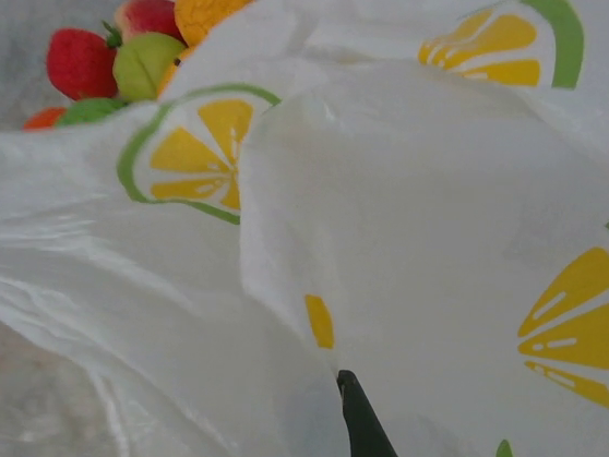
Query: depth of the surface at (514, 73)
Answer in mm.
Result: 248 millimetres
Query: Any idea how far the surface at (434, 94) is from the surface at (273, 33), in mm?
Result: 102 millimetres
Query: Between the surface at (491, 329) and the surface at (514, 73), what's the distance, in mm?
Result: 151 millimetres
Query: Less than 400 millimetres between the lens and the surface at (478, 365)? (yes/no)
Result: yes
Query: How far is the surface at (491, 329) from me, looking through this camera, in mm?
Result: 221 millimetres
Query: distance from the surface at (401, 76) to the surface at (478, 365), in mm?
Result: 168 millimetres
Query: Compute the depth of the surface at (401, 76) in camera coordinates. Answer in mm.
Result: 250 millimetres
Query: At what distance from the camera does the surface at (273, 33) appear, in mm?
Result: 255 millimetres
